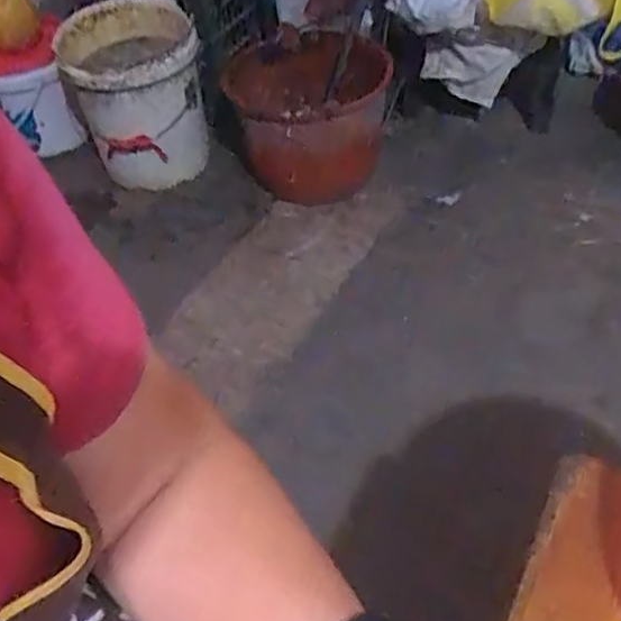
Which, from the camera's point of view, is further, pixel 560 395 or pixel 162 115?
pixel 162 115

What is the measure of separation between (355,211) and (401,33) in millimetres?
395

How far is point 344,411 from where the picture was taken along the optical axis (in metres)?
1.21

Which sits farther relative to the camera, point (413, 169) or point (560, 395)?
point (413, 169)

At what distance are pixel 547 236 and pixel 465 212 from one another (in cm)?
16.3

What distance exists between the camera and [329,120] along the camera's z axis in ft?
4.36

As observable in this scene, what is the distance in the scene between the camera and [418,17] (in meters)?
1.36

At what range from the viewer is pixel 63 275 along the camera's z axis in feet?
0.82

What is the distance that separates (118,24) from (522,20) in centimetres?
79.5

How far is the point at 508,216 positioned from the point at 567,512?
1003 mm

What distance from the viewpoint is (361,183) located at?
1399 mm

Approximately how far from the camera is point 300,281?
129.5cm

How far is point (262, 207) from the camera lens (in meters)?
1.51

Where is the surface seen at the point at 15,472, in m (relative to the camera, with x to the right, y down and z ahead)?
(-0.094, 0.051, 0.225)

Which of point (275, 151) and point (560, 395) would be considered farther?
point (275, 151)

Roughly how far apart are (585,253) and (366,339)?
462 millimetres

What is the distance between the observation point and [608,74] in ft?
5.44

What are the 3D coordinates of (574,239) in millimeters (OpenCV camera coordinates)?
(507, -136, 1349)

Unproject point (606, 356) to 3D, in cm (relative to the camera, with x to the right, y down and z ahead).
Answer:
(48.9, 7.6, 115.7)

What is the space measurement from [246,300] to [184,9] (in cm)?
61.4

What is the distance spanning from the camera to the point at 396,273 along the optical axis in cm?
132.0

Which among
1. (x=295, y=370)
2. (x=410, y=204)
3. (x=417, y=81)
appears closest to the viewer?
(x=295, y=370)

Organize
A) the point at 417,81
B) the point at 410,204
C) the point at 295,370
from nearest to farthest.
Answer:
the point at 295,370 → the point at 410,204 → the point at 417,81
